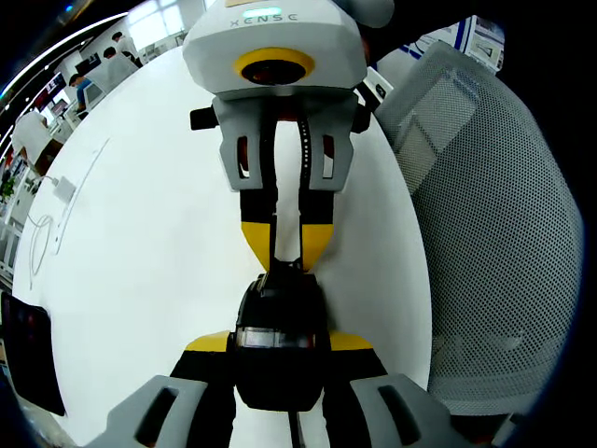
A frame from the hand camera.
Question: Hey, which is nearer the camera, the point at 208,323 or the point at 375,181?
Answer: The point at 208,323

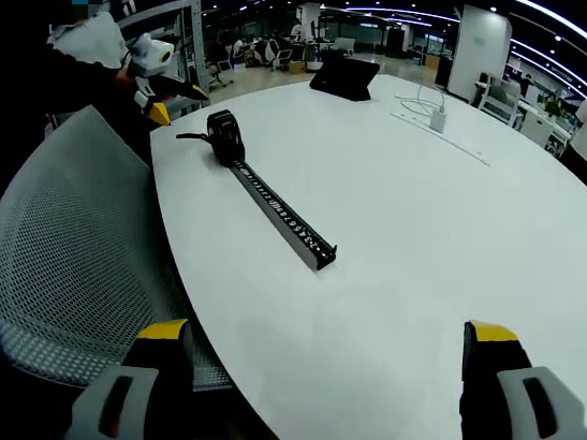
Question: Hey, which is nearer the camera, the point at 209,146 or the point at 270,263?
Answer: The point at 270,263

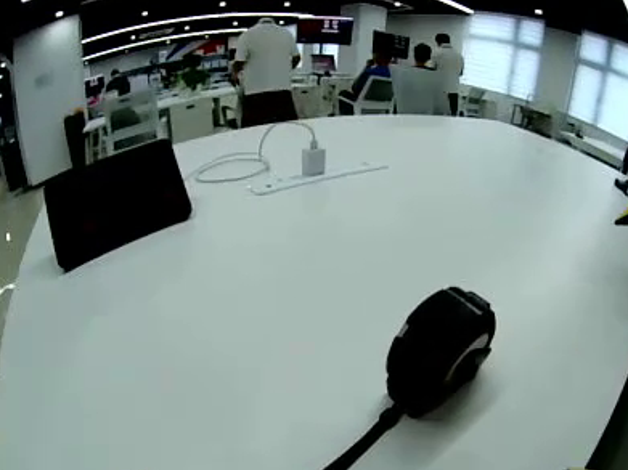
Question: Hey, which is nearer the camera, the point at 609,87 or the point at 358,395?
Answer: The point at 358,395

